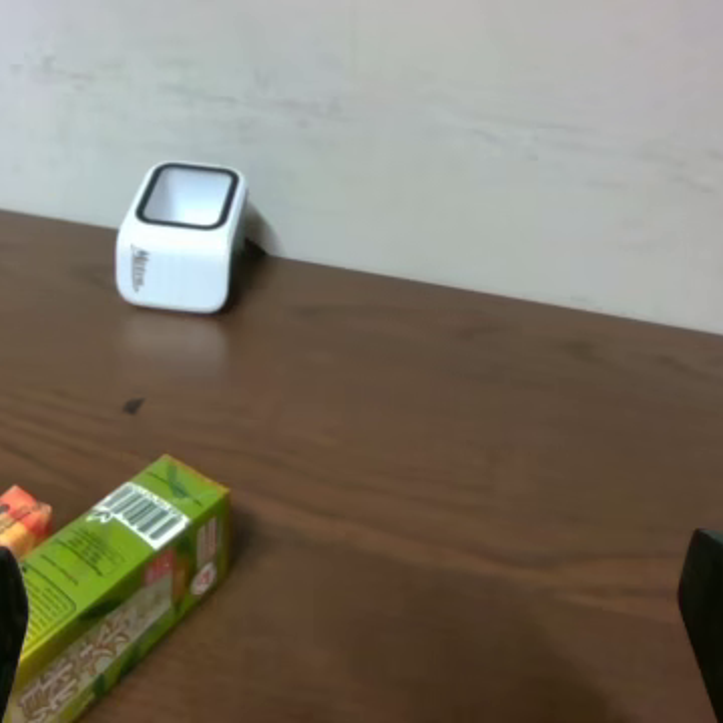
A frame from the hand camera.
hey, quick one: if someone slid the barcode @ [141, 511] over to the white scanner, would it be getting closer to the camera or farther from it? farther
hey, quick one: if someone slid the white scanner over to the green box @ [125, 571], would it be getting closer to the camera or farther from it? closer
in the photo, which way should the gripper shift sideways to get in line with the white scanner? left
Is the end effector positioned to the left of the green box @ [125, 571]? no
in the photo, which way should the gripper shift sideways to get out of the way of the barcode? right
